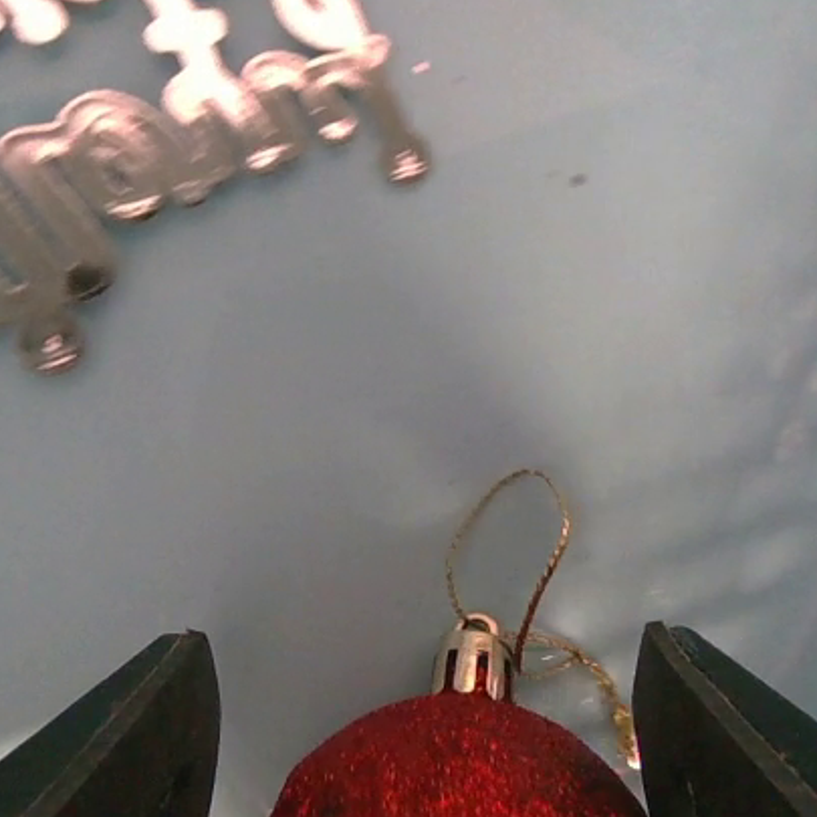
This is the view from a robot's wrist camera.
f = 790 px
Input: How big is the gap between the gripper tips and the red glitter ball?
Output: 1.9cm.
